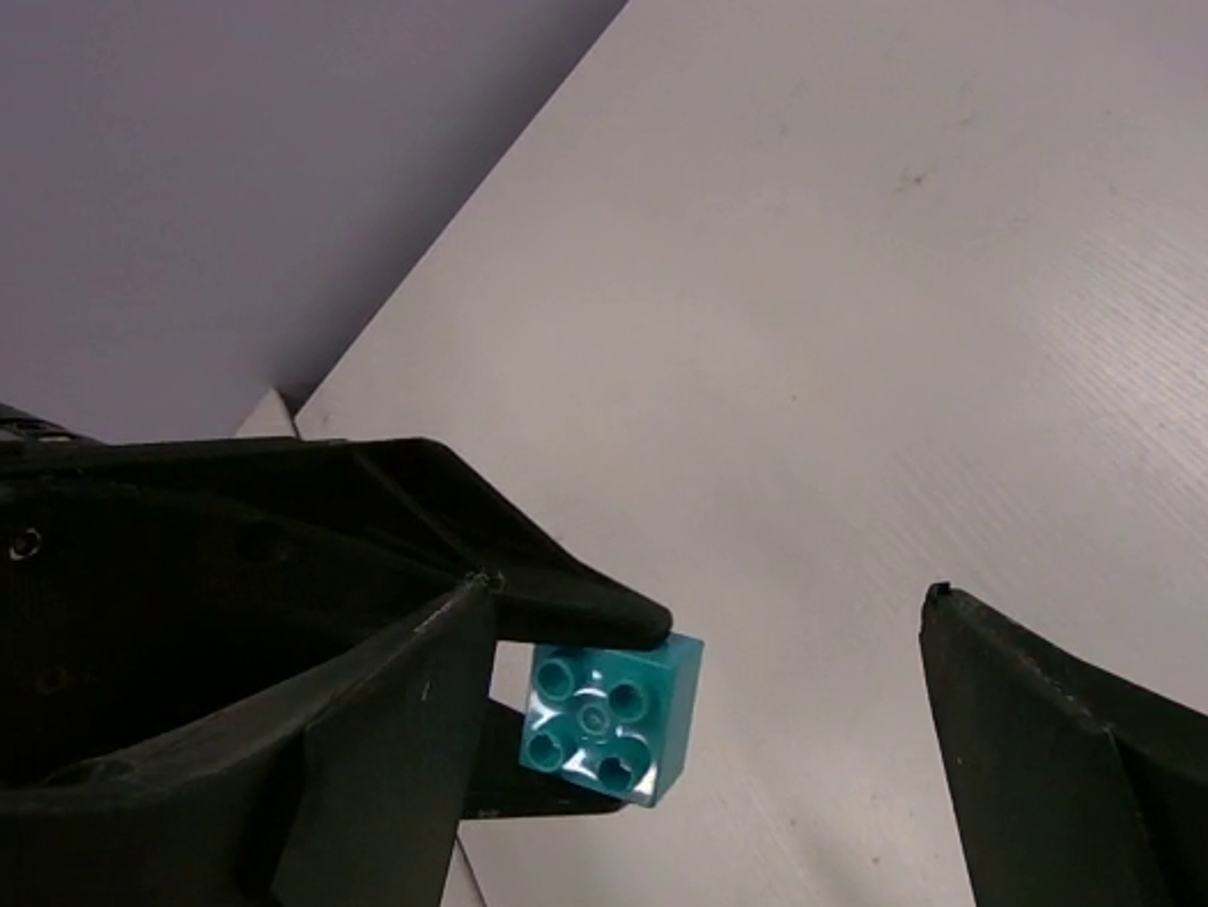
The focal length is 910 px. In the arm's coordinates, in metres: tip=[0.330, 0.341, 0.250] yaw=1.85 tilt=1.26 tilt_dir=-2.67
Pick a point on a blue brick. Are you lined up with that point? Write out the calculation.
Blue brick: at (607, 717)
Going straight down, the gripper lands at: (1046, 721)
Offset right in the image ≈ -0.039 m
Offset up in the image ≈ -0.014 m
Image right, in the arm's axes = (cos(yaw), sin(yaw)) = (cos(1.85), sin(1.85)) = (-0.276, 0.961)
Image up, in the arm's axes = (-sin(yaw), cos(yaw)) = (-0.961, -0.276)
Move = offset right * image right + offset up * image up = -0.039 * (-0.276, 0.961) + (-0.014) * (-0.961, -0.276) = (0.024, -0.034) m
Goal = tip + move = (0.330, 0.341) + (0.024, -0.034) = (0.354, 0.307) m
Length of the move = sqrt(0.024^2 + (-0.034)^2) = 0.042 m
Lined up (within 0.02 m)? 0.042 >= 0.02, so no
